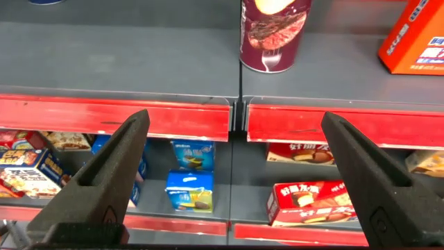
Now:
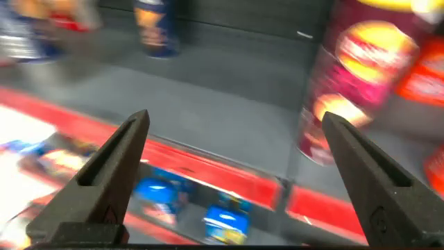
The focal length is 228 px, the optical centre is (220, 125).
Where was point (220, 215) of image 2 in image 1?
[184, 180]
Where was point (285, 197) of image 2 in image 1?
[242, 121]
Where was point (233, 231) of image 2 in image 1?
[199, 191]
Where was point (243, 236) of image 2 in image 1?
[210, 192]
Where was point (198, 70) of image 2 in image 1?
[105, 9]
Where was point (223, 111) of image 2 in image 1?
[146, 45]
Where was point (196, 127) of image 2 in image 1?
[114, 69]
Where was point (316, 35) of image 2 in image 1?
out of view
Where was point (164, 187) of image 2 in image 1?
hidden
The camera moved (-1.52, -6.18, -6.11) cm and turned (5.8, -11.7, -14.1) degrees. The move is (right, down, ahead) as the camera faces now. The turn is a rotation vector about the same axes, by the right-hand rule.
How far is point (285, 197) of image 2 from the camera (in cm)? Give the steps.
In image 1: (242, 121)
Lens distortion: small
Without the rotation = (242, 121) rotated by (-5.8, 11.7, 14.1) degrees = (288, 156)
Disparity in y = 156 - 197 = -41 px
Pixels from centre = 156 - 125 = 31 px
Depth = (focal length * move down - pixels from centre * move ahead) / disparity = (228 * (-6.18) - 31 * (-6.11)) / (-41) = (-1409.04 - (-189.41)) / (-41) = -1219.63 / (-41) = 29.7 cm
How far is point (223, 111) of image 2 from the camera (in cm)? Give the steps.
In image 1: (146, 45)
Lens distortion: small
Without the rotation = (146, 45) rotated by (-5.8, 11.7, 14.1) degrees = (213, 63)
Disparity in y = 63 - 111 = -48 px
Pixels from centre = 63 - 125 = -62 px
Depth = (focal length * move down - pixels from centre * move ahead) / disparity = (228 * (-6.18) - (-62) * (-6.11)) / (-48) = (-1409.04 - 378.82) / (-48) = -1787.86 / (-48) = 37.2 cm
